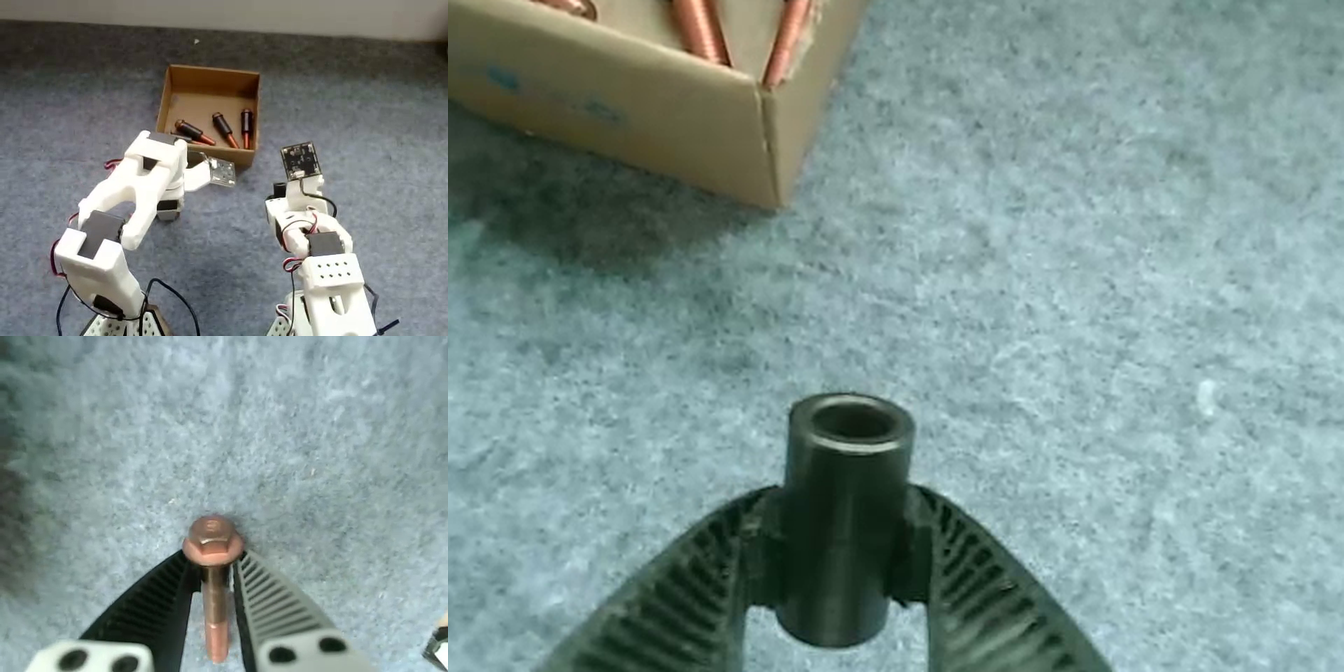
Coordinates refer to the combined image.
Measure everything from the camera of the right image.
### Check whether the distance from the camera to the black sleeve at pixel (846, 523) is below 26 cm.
yes

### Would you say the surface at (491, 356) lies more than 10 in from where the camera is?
no

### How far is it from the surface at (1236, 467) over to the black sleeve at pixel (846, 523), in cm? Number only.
11.4

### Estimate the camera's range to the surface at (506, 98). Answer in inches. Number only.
6.9

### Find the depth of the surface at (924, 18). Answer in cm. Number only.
20.7

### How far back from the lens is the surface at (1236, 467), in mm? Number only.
180

